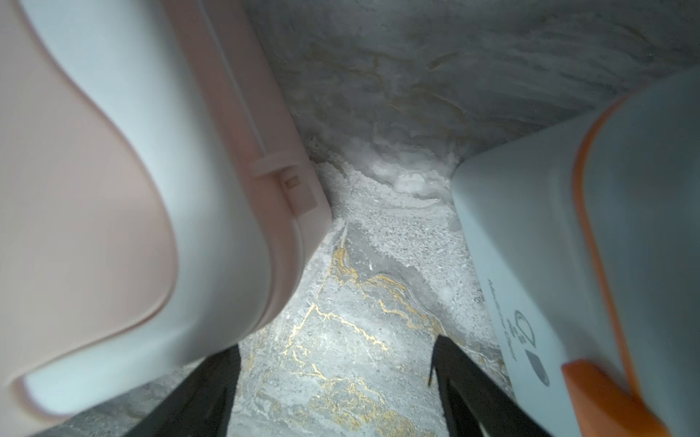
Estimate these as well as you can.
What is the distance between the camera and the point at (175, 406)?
0.06 meters

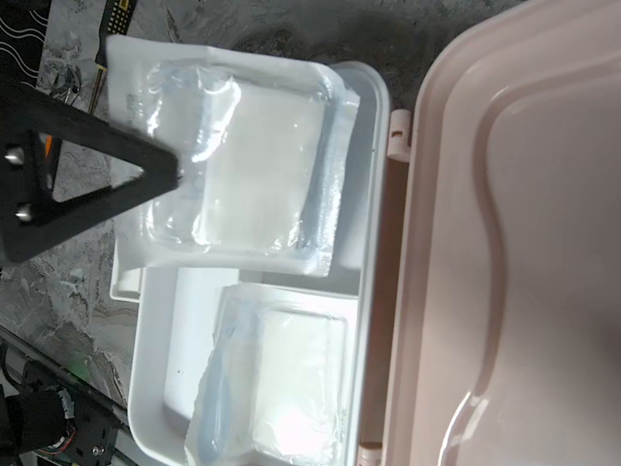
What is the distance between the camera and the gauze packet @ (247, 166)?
0.20 meters

